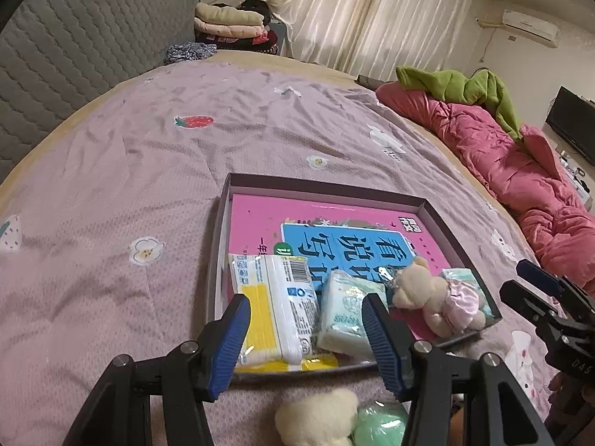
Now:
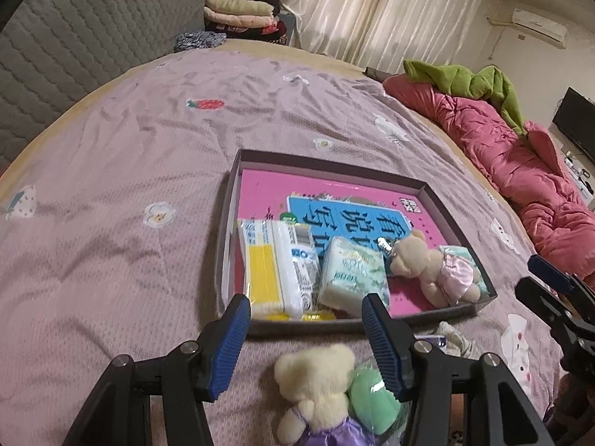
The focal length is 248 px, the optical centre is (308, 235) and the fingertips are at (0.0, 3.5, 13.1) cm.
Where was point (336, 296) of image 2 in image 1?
[337, 341]
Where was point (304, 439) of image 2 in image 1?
out of view
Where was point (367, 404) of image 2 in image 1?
out of view
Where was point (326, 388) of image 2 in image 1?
[329, 435]
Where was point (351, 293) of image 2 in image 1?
[353, 337]
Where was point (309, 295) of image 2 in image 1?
[308, 339]
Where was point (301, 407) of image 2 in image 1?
out of view
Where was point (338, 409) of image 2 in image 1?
out of view
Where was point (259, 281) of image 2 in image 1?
[254, 326]
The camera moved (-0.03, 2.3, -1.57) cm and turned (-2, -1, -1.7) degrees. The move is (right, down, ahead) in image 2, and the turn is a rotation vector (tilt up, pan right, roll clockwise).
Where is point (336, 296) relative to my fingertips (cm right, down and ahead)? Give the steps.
In image 1: (337, 341)
Lens distortion: too large to triangulate
Estimated depth ≈ 17.7 cm
Right of the camera ≈ 2.1 cm
Down from the camera ≈ 4.5 cm
Offset = (right, down, depth) − fingertips = (2.1, 4.5, 17.7) − (0.0, 3.5, 13.1) = (2.1, 1.0, 4.6) cm
Would closing now pinch that exact spot? no
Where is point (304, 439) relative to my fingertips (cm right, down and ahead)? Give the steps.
In image 1: out of view, so can't triangulate
Estimated depth ≈ 12.1 cm
Right of the camera ≈ -0.2 cm
Down from the camera ≈ 13.4 cm
Offset = (right, down, depth) − fingertips = (-0.2, 13.4, 12.1) − (0.0, 3.5, 13.1) = (-0.2, 9.9, -1.0) cm
Would closing now pinch that exact spot? no
